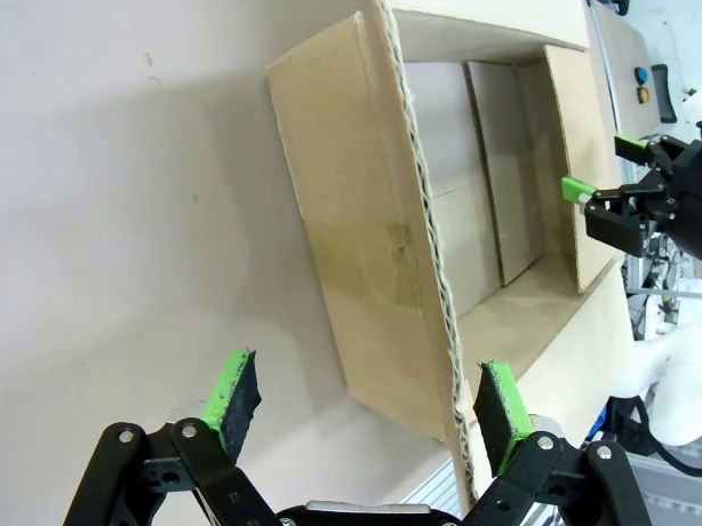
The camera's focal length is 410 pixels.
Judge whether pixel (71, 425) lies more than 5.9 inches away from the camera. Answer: yes
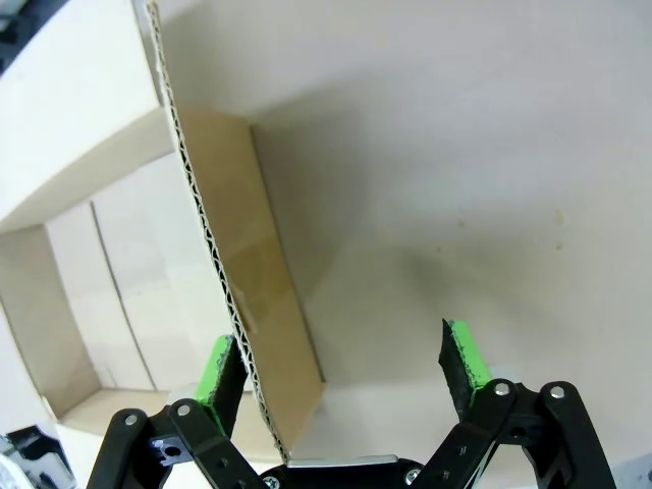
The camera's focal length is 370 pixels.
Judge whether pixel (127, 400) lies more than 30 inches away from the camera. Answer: no
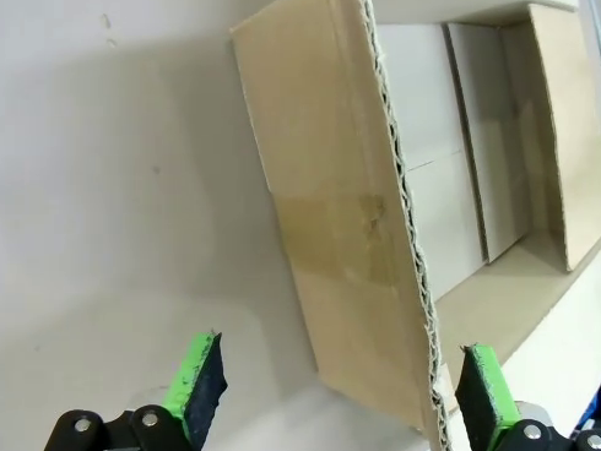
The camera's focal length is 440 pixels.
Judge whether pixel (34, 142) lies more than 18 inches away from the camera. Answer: no
